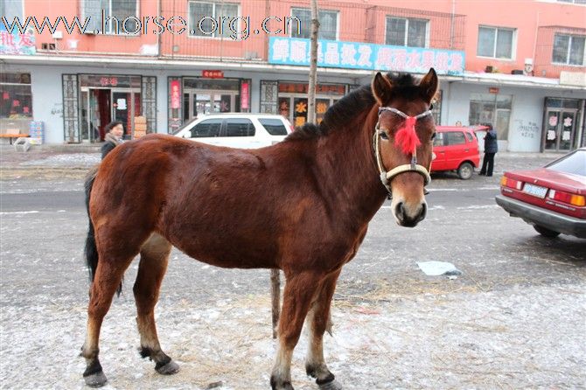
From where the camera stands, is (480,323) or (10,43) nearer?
(480,323)

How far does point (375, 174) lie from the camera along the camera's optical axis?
307 cm

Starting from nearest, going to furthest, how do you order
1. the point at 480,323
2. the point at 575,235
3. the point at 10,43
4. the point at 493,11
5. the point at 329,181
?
1. the point at 329,181
2. the point at 480,323
3. the point at 575,235
4. the point at 10,43
5. the point at 493,11

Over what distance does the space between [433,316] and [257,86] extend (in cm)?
1842

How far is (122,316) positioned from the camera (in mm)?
4641

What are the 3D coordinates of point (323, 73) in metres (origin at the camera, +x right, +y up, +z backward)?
(1.31, 5.29, -21.14)

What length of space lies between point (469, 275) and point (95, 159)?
50.7 ft

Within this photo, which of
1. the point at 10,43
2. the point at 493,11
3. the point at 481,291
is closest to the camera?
the point at 481,291

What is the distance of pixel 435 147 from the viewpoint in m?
15.9

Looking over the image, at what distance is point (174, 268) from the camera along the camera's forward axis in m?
6.17

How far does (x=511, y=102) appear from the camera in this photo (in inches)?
1001

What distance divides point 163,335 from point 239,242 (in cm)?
166

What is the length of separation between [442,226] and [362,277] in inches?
139

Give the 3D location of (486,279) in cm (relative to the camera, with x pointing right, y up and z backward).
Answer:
(241, -105, -607)

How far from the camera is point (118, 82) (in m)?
21.1

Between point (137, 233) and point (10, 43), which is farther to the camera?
point (10, 43)

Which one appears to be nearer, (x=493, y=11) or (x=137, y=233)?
(x=137, y=233)

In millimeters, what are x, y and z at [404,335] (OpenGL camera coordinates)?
(1013, -1275, -4434)

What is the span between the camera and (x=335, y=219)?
307 cm

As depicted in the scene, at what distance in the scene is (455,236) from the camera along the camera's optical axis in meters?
8.27

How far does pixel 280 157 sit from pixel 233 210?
1.59 feet

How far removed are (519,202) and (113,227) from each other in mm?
6753

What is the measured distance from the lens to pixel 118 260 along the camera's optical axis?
336 centimetres
